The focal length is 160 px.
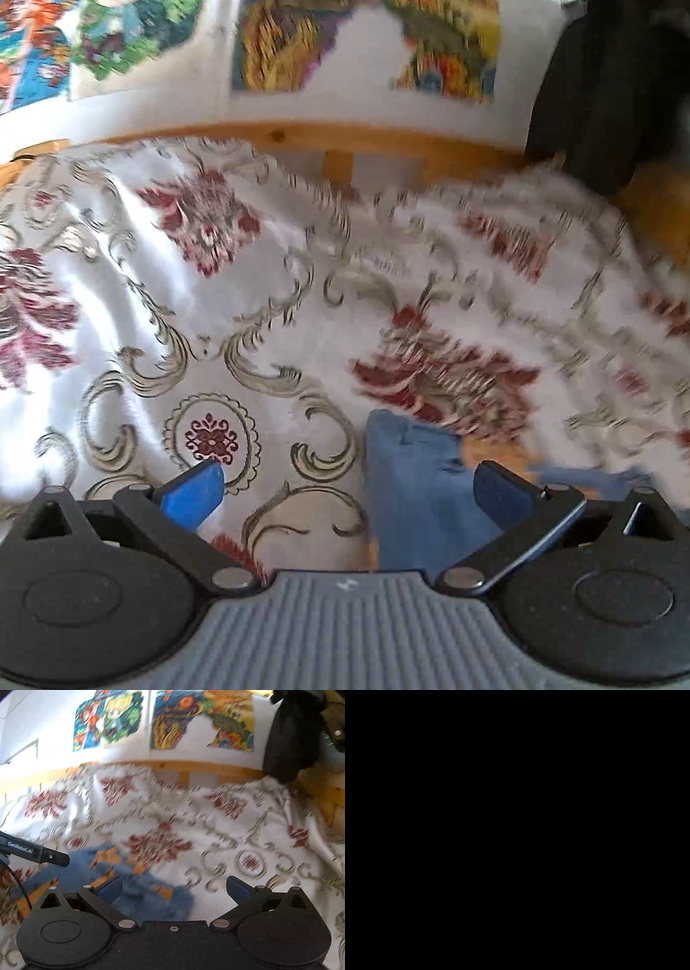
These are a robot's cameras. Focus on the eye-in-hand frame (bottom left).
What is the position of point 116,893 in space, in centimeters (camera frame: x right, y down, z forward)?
(-4.3, 4.0, 11.0)

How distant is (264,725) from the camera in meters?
0.58

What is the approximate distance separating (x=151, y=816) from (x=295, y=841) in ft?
1.23

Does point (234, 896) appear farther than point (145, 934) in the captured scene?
Yes

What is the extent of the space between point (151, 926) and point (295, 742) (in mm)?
577

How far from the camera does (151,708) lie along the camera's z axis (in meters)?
0.65

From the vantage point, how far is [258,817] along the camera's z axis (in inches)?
15.28

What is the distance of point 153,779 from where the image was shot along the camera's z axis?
568 mm

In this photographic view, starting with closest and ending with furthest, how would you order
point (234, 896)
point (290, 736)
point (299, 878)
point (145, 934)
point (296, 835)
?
point (145, 934) → point (234, 896) → point (299, 878) → point (296, 835) → point (290, 736)

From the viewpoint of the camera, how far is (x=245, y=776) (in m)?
0.66

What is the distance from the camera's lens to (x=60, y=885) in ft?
0.58

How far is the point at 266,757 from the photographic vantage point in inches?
20.73

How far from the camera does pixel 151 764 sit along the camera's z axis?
28.10 inches

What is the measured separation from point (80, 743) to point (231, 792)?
0.95 meters

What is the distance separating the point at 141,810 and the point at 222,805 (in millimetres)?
234

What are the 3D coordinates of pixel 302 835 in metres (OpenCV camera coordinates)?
(0.283, -0.008, 0.276)

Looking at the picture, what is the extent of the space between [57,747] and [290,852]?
1.40 meters

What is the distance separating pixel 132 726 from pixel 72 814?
61.8cm

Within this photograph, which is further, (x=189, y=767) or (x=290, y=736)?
(x=189, y=767)

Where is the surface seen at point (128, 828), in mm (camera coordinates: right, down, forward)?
(-126, -29, 428)

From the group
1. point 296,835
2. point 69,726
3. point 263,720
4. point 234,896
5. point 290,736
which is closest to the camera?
point 234,896

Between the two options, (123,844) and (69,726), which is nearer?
(123,844)

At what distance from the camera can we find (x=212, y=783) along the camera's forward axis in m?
0.71
